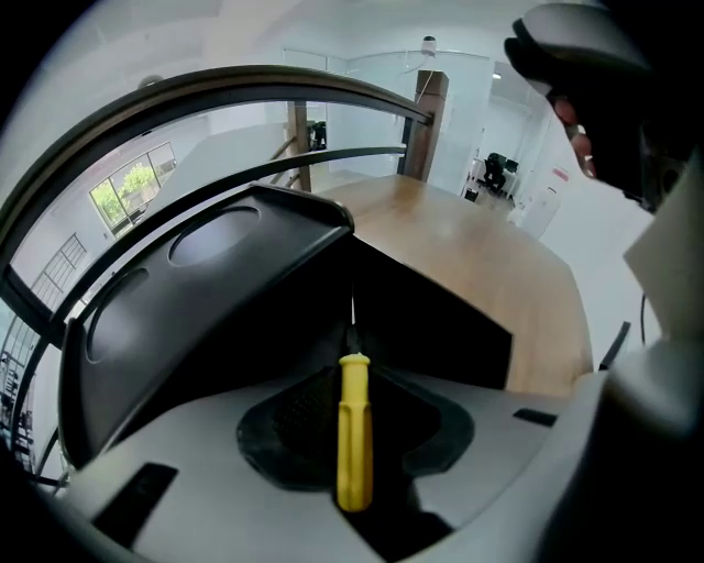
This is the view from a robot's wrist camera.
Query: What is the distance between the camera and pixel <405, 239>?
Result: 24.6 cm
Query: How far back from the lens is pixel <486, 230>?
Result: 29.3 cm
Query: How big is the depth gap between pixel <287, 139> and pixel <386, 216>?
Result: 118.5 cm
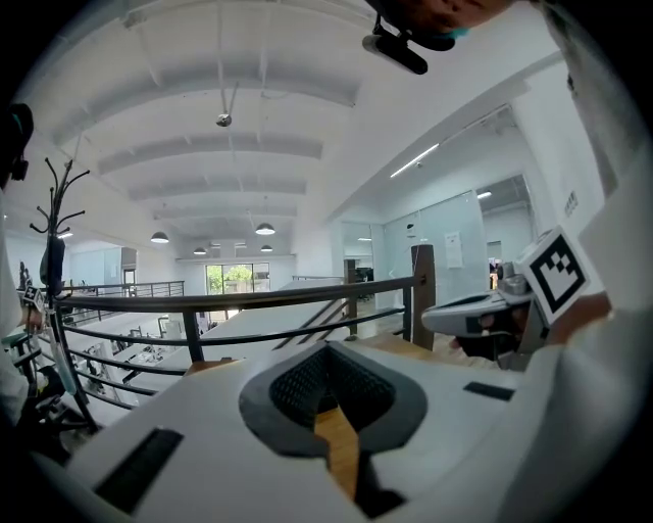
Query: What is the distance between the camera and pixel <361, 135>?
Result: 176.0 cm
Query: How far back from the lens is pixel <443, 152>?
Result: 218.4 cm
